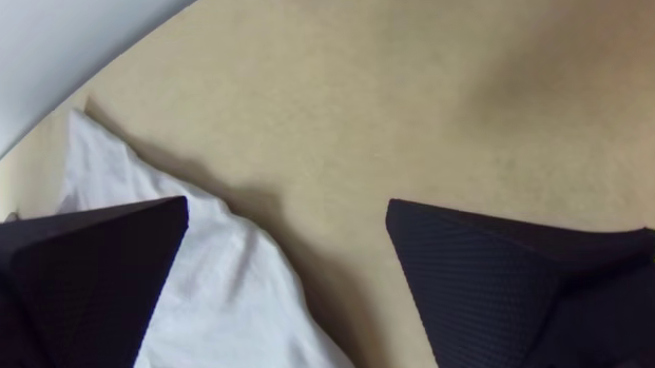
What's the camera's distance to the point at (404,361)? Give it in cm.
15.0 cm.
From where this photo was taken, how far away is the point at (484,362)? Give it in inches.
2.7 in.
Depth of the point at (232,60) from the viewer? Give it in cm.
18.1 cm.
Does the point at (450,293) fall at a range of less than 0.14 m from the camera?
Yes.
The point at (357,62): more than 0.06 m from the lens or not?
Yes.
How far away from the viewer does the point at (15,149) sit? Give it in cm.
31.4 cm.
